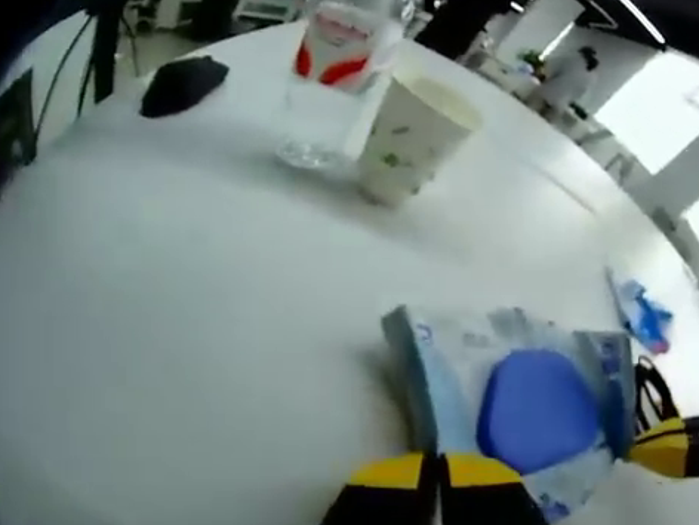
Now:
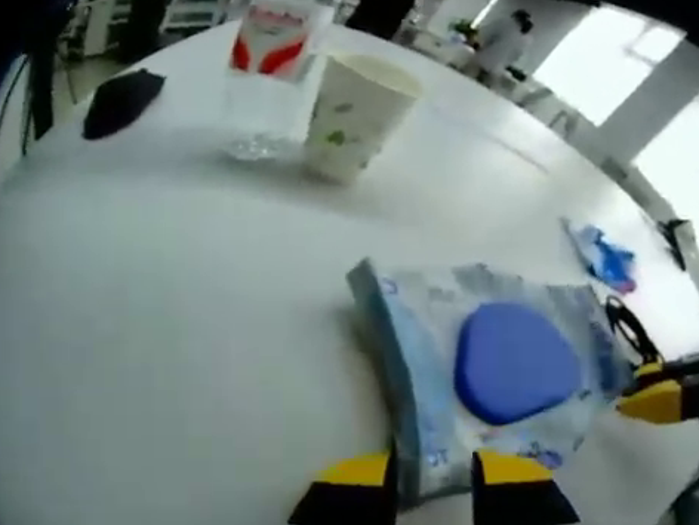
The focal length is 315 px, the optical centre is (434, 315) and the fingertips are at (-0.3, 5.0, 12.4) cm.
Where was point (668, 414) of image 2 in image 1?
[675, 470]
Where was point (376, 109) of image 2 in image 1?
[433, 135]
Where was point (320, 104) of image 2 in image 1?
[378, 124]
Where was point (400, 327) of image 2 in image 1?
[431, 372]
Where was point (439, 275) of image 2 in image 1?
[474, 320]
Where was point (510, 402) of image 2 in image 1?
[528, 453]
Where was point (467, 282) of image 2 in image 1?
[501, 327]
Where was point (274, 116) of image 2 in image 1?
[331, 127]
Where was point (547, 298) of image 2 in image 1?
[576, 346]
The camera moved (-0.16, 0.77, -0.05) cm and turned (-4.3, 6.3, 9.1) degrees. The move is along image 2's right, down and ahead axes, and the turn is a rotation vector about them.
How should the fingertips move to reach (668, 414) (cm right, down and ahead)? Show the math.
In image 1: (675, 470)
Lens distortion: too large to triangulate
Estimated depth ≈ 16.9 cm
Right of the camera ≈ 16.6 cm
Down from the camera ≈ 7.0 cm
Offset = (right, down, depth) - fingertips = (16.6, 7.0, 16.9) - (-0.3, 5.0, 12.4) = (16.9, 2.0, 4.5) cm
Between the fingers? no
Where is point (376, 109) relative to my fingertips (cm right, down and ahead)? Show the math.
In image 1: (433, 135)
Lens distortion: too large to triangulate
Estimated depth ≈ 15.2 cm
Right of the camera ≈ -3.4 cm
Down from the camera ≈ -12.0 cm
Offset = (right, down, depth) - fingertips = (-3.4, -12.0, 15.2) - (-0.3, 5.0, 12.4) = (-3.1, -17.0, 2.8) cm
Between the fingers? no
